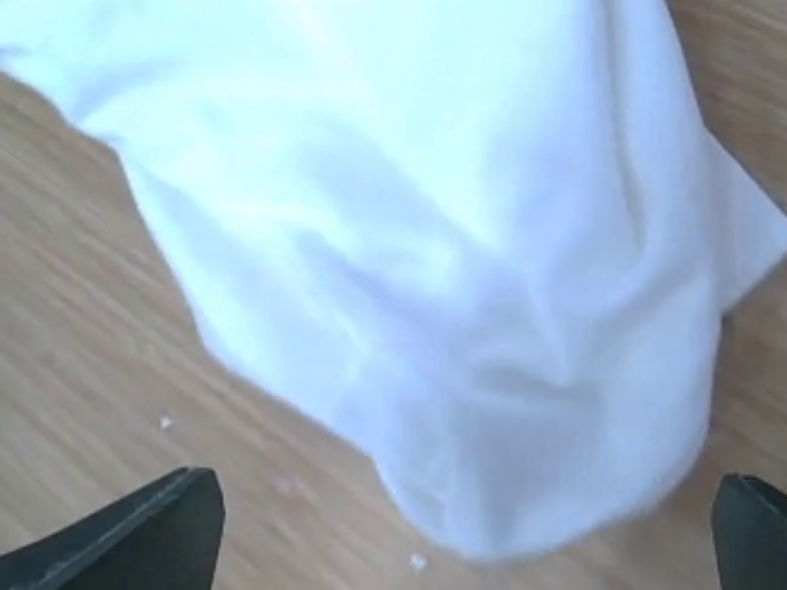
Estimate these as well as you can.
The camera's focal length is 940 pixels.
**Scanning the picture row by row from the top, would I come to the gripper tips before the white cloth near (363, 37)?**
no

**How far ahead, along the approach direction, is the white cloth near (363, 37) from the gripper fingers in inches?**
around 3.5 inches

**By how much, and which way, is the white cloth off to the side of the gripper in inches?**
0.8 inches to the left

